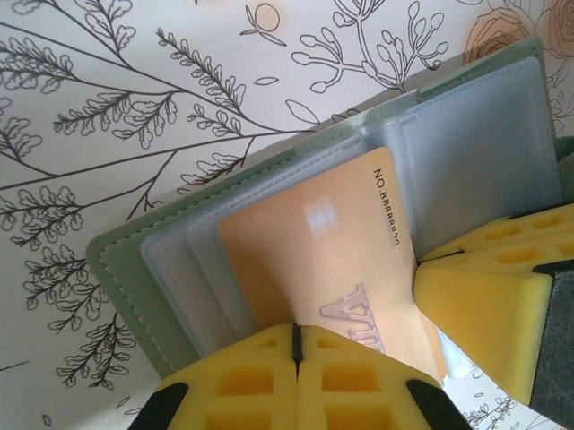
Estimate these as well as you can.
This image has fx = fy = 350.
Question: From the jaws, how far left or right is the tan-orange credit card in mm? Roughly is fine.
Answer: 7 right

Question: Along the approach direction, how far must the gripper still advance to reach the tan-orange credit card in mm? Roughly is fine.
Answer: 14

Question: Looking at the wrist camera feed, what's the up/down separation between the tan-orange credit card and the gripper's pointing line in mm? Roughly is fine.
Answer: 19 up

